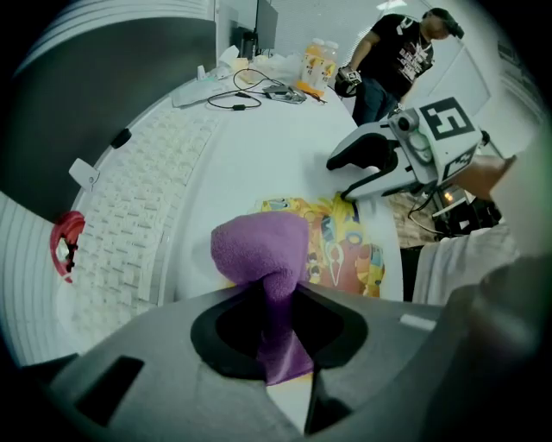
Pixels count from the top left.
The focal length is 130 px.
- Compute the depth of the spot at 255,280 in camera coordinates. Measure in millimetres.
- About 91 millimetres from the camera.
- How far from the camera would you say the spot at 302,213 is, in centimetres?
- Looks like 15.7 centimetres.
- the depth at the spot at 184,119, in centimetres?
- Roughly 15.2 centimetres.
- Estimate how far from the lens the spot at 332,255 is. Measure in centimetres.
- Approximately 14.3 centimetres.
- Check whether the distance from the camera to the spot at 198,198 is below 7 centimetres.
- no
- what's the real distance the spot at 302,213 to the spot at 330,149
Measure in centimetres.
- 16.2 centimetres
